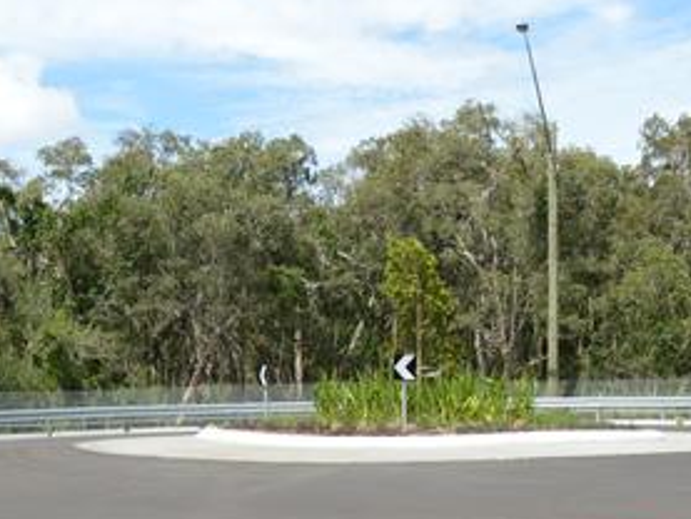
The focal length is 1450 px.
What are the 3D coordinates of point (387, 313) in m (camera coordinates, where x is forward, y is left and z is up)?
(75.92, -2.20, -2.80)

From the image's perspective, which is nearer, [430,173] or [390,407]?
[390,407]

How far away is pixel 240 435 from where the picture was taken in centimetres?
3014

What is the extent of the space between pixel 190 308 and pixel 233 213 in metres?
5.31

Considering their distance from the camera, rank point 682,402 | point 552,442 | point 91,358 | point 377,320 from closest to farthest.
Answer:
point 552,442 < point 682,402 < point 91,358 < point 377,320

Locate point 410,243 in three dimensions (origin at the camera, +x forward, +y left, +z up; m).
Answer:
(41.39, -1.83, 0.45)

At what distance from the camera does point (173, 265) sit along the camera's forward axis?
6447 cm

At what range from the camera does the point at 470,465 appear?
23.4m

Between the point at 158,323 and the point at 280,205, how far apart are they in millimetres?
7805

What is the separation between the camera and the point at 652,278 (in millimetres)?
63733

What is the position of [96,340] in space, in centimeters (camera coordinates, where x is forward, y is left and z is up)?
(6392, 1106, -359)

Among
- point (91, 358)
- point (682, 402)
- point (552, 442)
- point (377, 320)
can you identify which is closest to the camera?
point (552, 442)

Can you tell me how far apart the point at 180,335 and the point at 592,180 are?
2126cm

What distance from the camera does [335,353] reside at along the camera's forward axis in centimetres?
7757

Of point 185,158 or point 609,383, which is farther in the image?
point 185,158

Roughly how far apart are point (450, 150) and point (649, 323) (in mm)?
13005

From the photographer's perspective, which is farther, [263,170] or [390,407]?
[263,170]

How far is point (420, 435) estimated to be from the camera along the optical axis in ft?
88.2

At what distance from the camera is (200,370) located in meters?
68.0

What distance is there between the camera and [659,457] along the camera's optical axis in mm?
24986

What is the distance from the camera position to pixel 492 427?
28.2 metres

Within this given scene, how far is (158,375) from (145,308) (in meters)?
10.1

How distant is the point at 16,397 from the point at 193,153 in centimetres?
2982
